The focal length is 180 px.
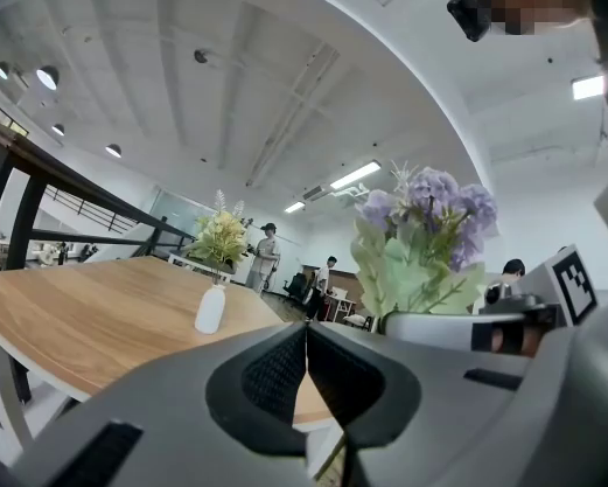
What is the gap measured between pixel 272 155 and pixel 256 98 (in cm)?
138.3

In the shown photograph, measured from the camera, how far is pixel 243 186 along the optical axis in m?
5.61

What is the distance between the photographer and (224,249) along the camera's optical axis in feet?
1.23

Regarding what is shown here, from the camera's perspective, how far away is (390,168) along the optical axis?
299.6 centimetres

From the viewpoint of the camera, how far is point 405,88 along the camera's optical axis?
154.5 cm

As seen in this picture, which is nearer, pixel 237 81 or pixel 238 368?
pixel 238 368

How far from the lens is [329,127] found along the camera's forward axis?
2623 millimetres

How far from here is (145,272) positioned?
2.012ft

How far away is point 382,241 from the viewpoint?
16.6 centimetres

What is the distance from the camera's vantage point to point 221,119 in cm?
304.5

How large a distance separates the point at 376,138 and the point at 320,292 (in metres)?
3.47

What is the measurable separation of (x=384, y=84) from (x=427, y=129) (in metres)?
0.89

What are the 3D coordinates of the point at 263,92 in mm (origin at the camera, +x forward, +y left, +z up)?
(2276, 651, 2441)

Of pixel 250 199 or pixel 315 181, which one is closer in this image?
pixel 315 181

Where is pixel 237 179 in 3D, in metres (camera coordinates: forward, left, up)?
(5.514, 2.244, 2.169)

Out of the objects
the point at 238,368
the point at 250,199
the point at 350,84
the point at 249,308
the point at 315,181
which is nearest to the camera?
the point at 238,368

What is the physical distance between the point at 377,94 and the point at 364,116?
419 millimetres

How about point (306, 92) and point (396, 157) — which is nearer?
point (306, 92)

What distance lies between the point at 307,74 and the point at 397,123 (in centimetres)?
143.5

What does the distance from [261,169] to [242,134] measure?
1079 millimetres

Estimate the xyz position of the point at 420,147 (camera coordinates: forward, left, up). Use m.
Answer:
(2.288, -1.854, 1.499)

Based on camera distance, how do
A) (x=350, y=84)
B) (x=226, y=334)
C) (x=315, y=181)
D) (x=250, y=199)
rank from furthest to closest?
(x=250, y=199) → (x=315, y=181) → (x=350, y=84) → (x=226, y=334)

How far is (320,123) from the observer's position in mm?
2585
